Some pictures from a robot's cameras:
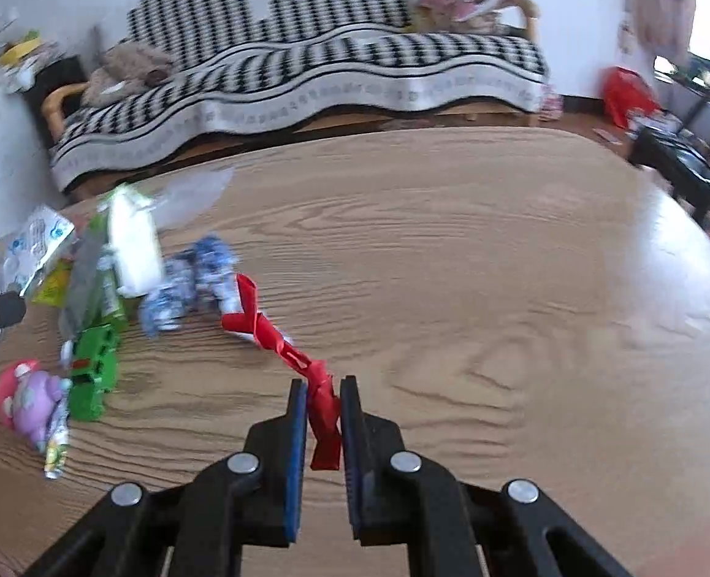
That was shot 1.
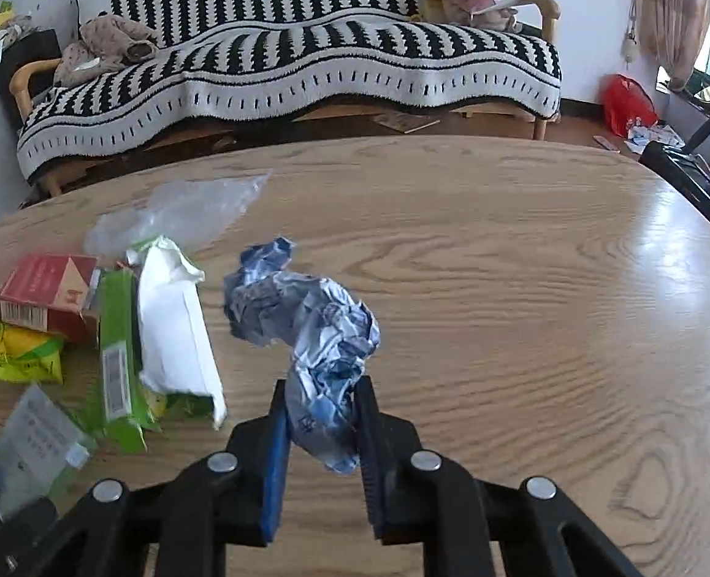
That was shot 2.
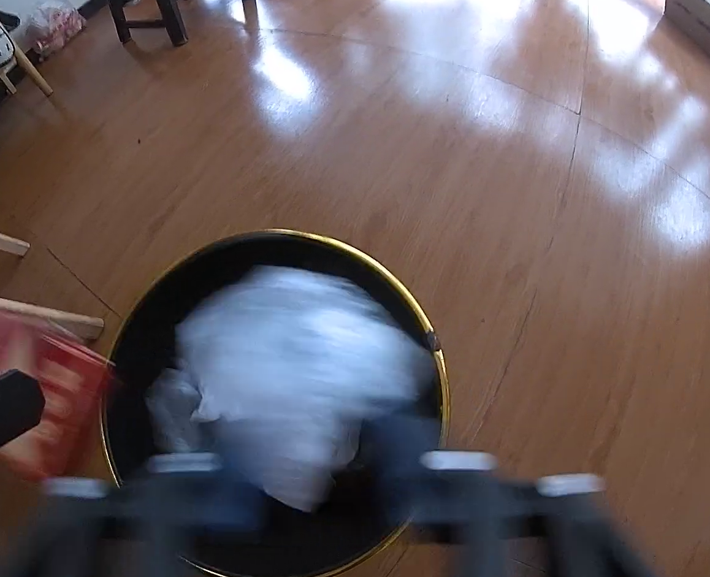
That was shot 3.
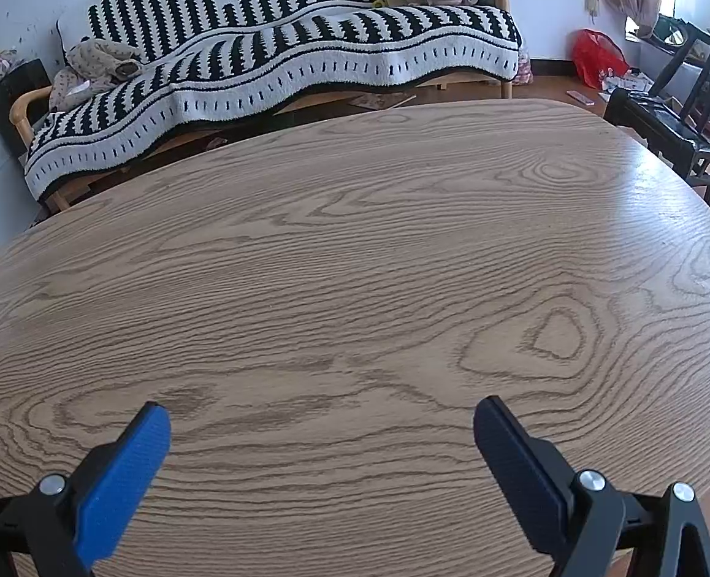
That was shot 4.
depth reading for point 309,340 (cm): 25.3
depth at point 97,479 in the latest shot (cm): 6.2
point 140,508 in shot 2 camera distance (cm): 6.1
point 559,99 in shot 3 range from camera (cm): 67.3
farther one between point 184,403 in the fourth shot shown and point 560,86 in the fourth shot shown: point 560,86 in the fourth shot shown
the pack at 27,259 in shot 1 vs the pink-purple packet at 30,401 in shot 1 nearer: pack
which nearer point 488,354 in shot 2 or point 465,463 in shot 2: point 465,463 in shot 2
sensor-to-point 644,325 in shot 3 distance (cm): 47.4
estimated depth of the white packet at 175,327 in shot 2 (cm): 17.7
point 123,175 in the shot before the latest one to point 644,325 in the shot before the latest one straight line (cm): 102.3
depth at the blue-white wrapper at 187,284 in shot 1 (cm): 27.1
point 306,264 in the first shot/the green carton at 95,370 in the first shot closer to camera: green carton at 95,370 in the first shot
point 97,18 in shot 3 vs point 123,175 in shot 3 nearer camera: point 123,175 in shot 3
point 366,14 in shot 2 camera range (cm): 110.1
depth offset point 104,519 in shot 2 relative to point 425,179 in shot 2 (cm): -27.5
